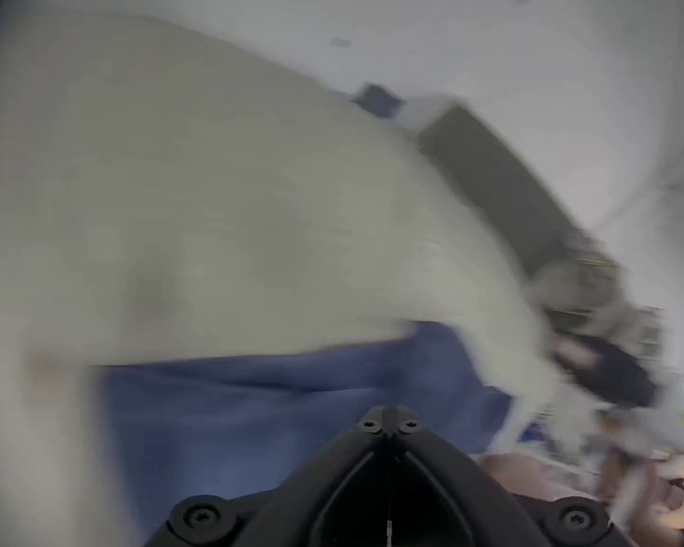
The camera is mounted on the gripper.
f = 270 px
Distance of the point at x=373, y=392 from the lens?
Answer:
Approximately 0.255 m.
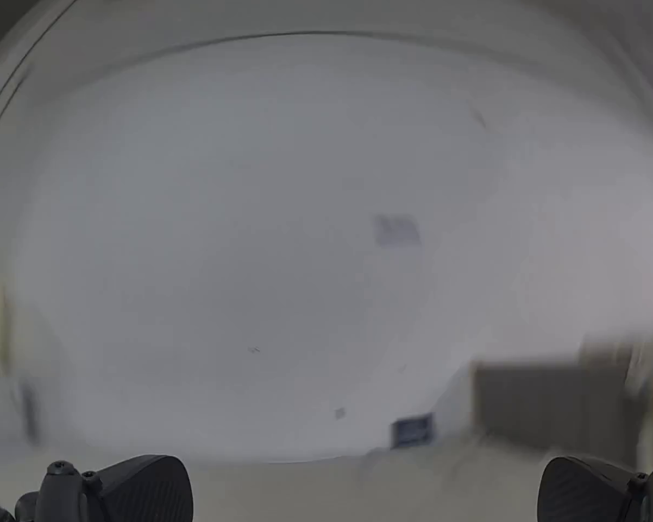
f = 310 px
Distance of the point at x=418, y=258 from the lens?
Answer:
Approximately 1.439 m.
